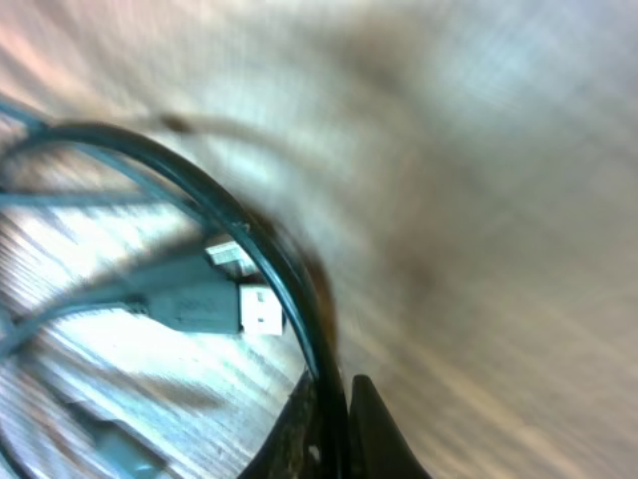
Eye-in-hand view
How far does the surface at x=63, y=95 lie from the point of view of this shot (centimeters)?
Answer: about 12.5 cm
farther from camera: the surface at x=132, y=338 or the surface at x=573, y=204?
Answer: the surface at x=132, y=338
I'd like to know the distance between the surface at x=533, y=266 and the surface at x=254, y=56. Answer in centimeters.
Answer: about 9.8 cm
